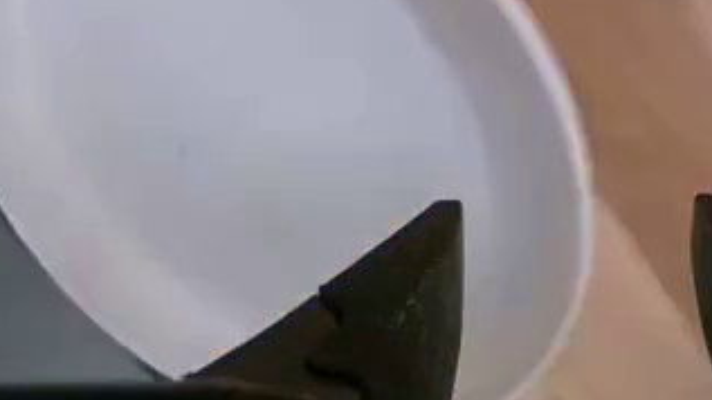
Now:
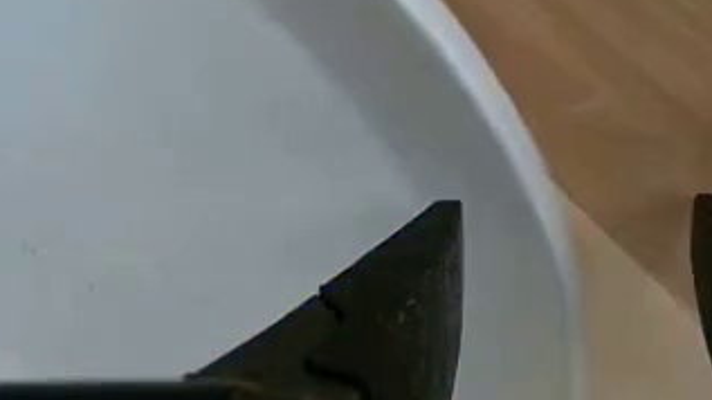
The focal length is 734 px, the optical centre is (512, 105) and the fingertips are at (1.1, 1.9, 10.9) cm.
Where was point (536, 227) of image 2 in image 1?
[575, 213]
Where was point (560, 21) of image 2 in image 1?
[611, 63]
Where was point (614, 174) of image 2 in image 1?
[637, 181]
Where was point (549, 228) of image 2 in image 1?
[585, 214]
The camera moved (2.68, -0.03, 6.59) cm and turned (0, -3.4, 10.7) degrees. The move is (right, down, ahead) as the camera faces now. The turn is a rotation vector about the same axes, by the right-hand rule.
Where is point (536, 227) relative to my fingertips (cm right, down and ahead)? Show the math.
Same point in image 1: (575, 213)
Lens distortion: small
With the camera's turn undone = (575, 213) rotated by (0, 3.4, -10.7) degrees = (638, 196)
Shift in x = 638 - 536 = 102 px
Pixels from centre = 638 - 512 = 126 px
Depth = (focal length * move right - pixels from centre * move ahead) / shift = (734 * 2.68 - 126 * 6.59) / 102 = (1967.12 - 830.34) / 102 = 1136.78 / 102 = 11.1 cm
Right of the camera = (x - centre x) * depth / focal length = (536 - 512) * 11.1 / 734 = 0.4 cm
Down from the camera = (y - centre y) * depth / focal length = (227 - 105) * 11.1 / 734 = 1.8 cm
Offset = (right, down, depth) - fingertips = (0.4, 1.8, 11.1) - (1.1, 1.9, 10.9) = (-0.7, -0.1, 0.2) cm
If I closed now, would that point be between the fingertips? yes
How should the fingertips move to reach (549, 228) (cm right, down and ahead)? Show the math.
Same point in image 1: (585, 214)
Lens distortion: small
With the camera's turn undone = (585, 214) rotated by (0, 3.4, -10.7) degrees = (648, 195)
Shift in x = 648 - 549 = 99 px
Pixels from centre = 648 - 512 = 136 px
Depth = (focal length * move right - pixels from centre * move ahead) / shift = (734 * 2.68 - 136 * 6.59) / 99 = (1967.12 - 896.24) / 99 = 1070.88 / 99 = 10.8 cm
Right of the camera = (x - centre x) * depth / focal length = (549 - 512) * 10.8 / 734 = 0.5 cm
Down from the camera = (y - centre y) * depth / focal length = (228 - 105) * 10.8 / 734 = 1.8 cm
Offset = (right, down, depth) - fingertips = (0.5, 1.8, 10.8) - (1.1, 1.9, 10.9) = (-0.6, -0.1, -0.1) cm
If I closed now, would that point be between the fingertips? yes
